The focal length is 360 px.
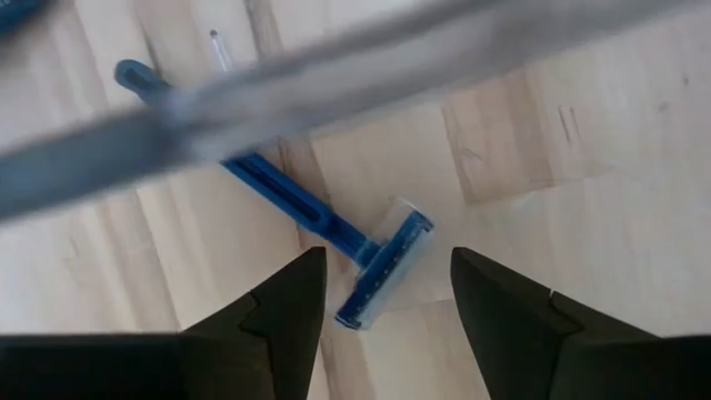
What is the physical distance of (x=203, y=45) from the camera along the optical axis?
12.0 centimetres

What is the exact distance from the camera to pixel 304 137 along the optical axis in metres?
0.120

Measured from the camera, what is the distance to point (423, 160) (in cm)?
11.6

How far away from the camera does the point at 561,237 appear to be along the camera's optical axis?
0.375 ft

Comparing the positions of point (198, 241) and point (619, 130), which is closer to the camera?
point (619, 130)

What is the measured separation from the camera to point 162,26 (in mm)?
121

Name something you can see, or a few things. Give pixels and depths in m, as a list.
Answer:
- blue razor (333,227): 0.118 m
- blurred grey bar (333,82): 0.117 m

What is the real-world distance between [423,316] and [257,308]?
72 millimetres

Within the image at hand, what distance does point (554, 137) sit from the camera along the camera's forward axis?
110mm

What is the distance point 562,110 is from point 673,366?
0.288 ft

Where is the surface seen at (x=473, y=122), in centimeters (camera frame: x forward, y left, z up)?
(11.3, -3.6, 2.5)

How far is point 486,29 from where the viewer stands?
10.9 cm

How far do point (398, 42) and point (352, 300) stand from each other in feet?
0.269

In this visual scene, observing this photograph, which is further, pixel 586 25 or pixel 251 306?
pixel 586 25

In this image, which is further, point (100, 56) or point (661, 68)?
point (100, 56)

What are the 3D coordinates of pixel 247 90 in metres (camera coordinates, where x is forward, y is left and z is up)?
(0.120, 0.037, 0.038)

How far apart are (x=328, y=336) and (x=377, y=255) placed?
3.8cm

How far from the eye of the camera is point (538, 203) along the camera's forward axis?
114 mm
